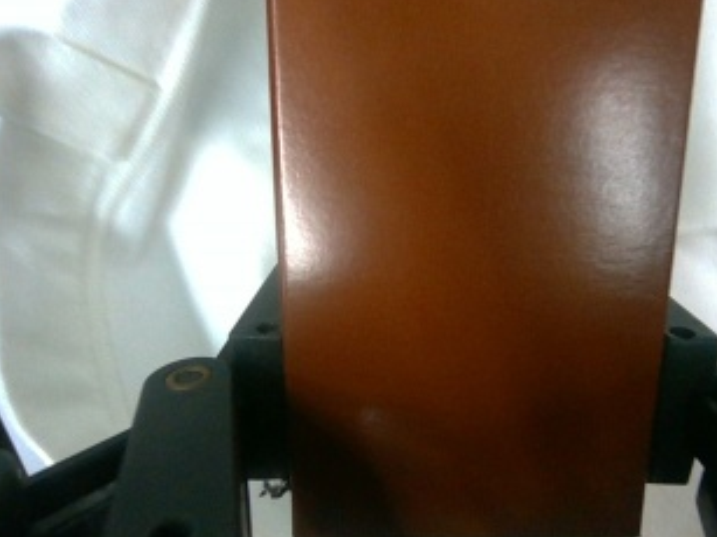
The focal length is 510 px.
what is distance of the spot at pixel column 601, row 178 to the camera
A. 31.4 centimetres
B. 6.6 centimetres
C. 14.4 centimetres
B
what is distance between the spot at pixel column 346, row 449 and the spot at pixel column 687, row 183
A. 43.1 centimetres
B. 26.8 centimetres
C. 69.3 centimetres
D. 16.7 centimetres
D
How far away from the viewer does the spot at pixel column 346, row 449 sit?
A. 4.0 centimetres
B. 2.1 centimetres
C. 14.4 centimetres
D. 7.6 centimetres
D
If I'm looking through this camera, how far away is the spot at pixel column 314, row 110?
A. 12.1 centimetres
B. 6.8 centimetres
B
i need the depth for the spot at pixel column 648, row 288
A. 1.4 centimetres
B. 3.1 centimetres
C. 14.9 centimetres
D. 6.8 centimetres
D
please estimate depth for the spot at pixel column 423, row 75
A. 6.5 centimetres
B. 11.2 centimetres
A
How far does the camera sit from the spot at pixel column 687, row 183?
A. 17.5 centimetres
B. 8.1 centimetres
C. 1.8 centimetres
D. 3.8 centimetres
A
